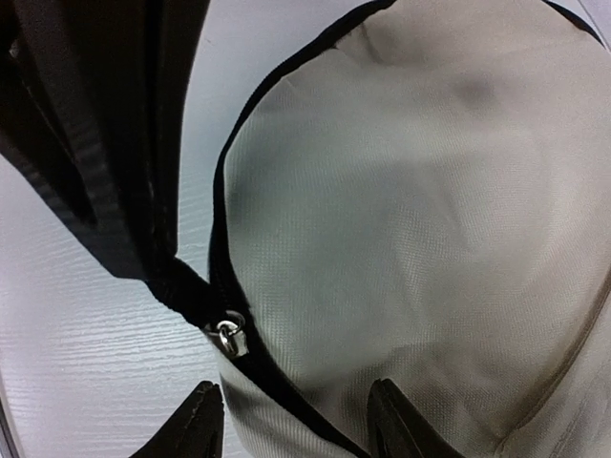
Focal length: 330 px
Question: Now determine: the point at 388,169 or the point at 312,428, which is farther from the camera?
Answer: the point at 388,169

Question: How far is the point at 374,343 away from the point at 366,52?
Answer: around 0.182 meters

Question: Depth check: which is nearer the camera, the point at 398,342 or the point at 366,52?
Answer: the point at 398,342

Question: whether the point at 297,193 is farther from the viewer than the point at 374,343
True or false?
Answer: true

